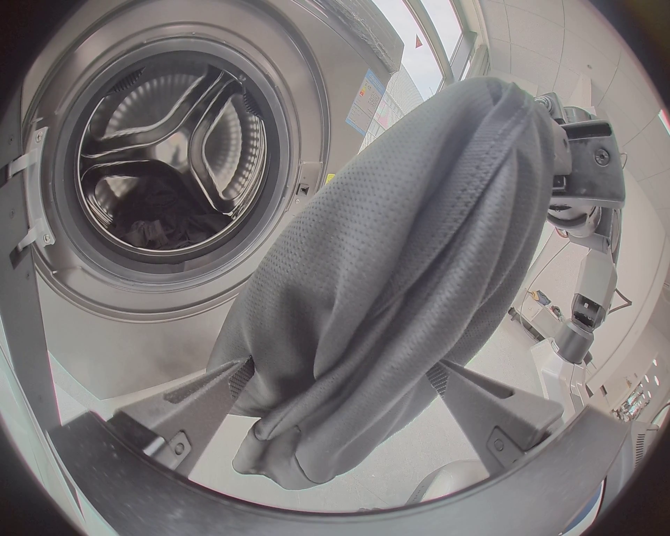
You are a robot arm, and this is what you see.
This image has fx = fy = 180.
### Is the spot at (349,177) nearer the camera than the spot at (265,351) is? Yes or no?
Yes.

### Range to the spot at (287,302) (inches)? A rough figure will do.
3 in.

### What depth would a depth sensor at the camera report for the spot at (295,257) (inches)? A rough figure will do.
3 in.

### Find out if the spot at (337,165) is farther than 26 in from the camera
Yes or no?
No.

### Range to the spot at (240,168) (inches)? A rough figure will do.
18 in.

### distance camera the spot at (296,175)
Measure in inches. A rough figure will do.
11 in.

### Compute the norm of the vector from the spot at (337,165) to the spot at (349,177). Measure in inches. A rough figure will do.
12 in.

